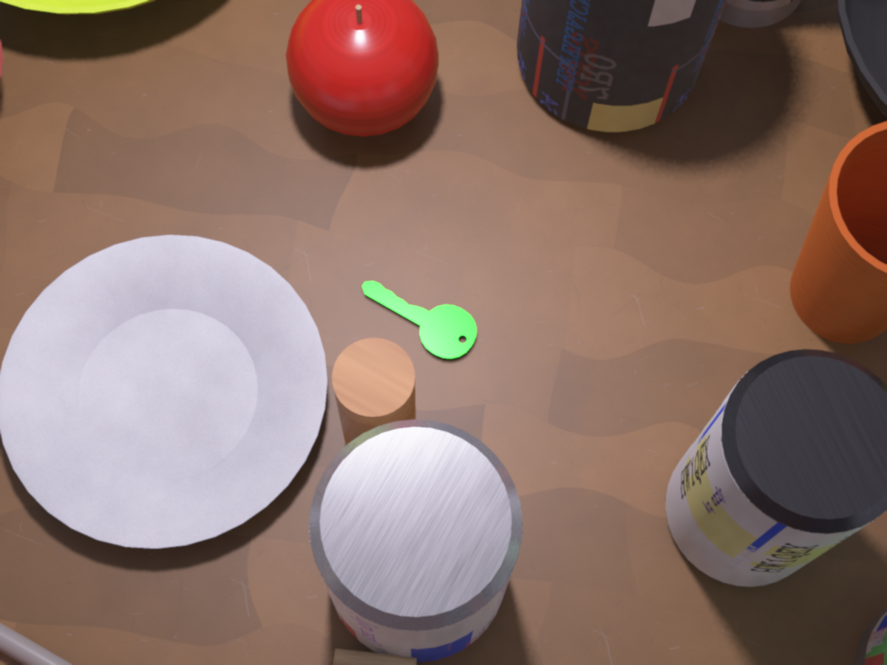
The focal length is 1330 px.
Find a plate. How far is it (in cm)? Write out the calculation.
Pixel: (162, 391)
Endpoints: (163, 236), (163, 547)
Span in pixels = 547 - 236 = 311 px
Actual span: about 14.0 cm
Depth = focal length * actual span / span in pixels = 1330 * 14.0 / 311 = 59.9 cm
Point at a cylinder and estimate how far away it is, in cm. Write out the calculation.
Pixel: (373, 386)
Endpoints: (335, 396), (414, 379)
Span in pixels = sqrt((414 - 335)^2 + (396 - 379)^2) = 81 px
Actual span: about 3.0 cm
Depth = focal length * actual span / span in pixels = 1330 * 3.0 / 81 = 49.3 cm
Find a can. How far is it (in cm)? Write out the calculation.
Pixel: (416, 537)
Endpoints: (310, 515), (515, 562)
Span in pixels = sqrt((515 - 310)^2 + (562 - 515)^2) = 210 px
Actual span: about 7.2 cm
Depth = focal length * actual span / span in pixels = 1330 * 7.2 / 210 = 45.6 cm
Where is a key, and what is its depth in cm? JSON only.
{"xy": [432, 324], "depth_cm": 59.6}
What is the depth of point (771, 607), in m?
0.558
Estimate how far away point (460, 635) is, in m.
0.493
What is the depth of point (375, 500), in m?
0.460
